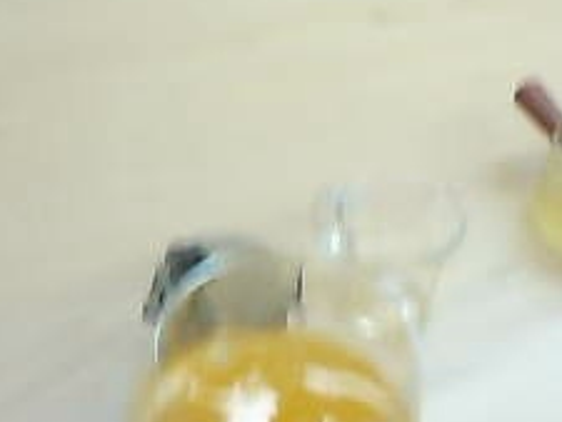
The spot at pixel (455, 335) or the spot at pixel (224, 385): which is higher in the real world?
The spot at pixel (224, 385)
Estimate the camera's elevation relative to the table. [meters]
0.41 metres
